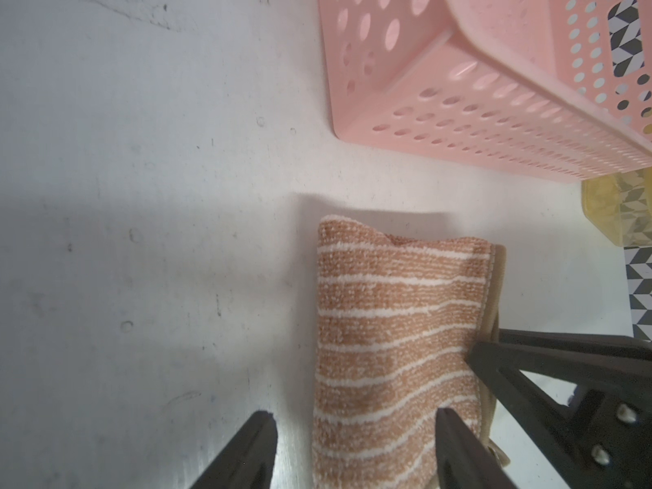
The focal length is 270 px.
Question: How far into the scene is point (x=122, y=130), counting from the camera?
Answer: Close to 103 millimeters.

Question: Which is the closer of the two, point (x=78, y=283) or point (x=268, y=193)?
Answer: Point (x=78, y=283) sits closer.

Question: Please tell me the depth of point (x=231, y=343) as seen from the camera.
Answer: Close to 116 millimeters.

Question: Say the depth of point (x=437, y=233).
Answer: Roughly 196 millimeters from the viewpoint.

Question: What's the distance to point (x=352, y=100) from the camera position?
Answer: It's about 130 millimeters away.

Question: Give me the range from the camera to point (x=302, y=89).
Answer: Depth: 147 millimeters.

